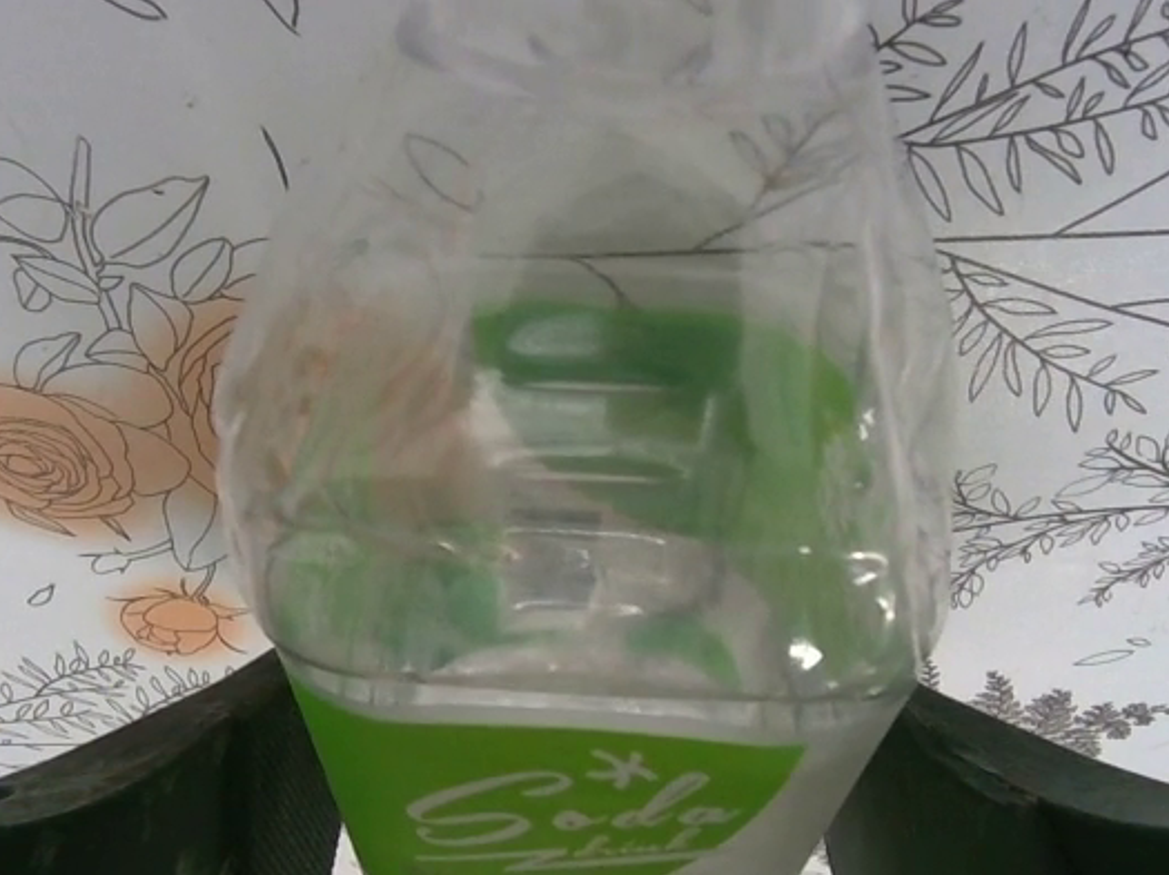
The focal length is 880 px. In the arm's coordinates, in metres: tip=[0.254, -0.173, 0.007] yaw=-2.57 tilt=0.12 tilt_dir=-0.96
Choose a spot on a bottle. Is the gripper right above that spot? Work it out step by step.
Bottle: pixel (662, 528)
Where the gripper would land: (575, 634)
Gap right in the image ≈ 0.007 m
Gap up in the image ≈ 0.069 m
Image right, in the arm's axes = (cos(yaw), sin(yaw)) = (cos(-2.57), sin(-2.57)) = (-0.841, -0.541)
Image up, in the arm's axes = (-sin(yaw), cos(yaw)) = (0.541, -0.841)
Move = gap right × image right + gap up × image up = 0.007 × (-0.841, -0.541) + 0.069 × (0.541, -0.841) = (0.031, -0.062) m
Goal = tip + move = (0.254, -0.173) + (0.031, -0.062) = (0.285, -0.235) m
Length of the move = √(0.031² + (-0.062)²) = 0.069 m
Lined up (within 0.02 m)? 0.069 ≥ 0.02, so no
